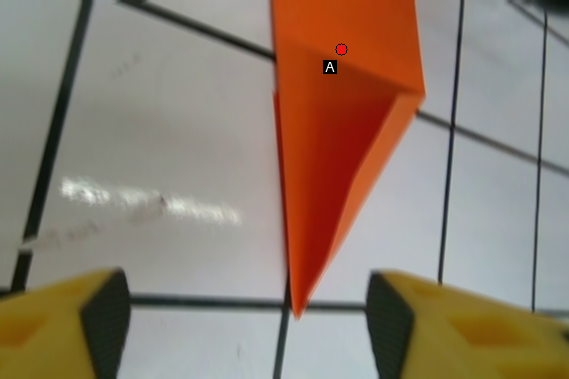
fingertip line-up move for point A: 44 mm right and 28 mm up
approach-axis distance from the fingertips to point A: 119 mm
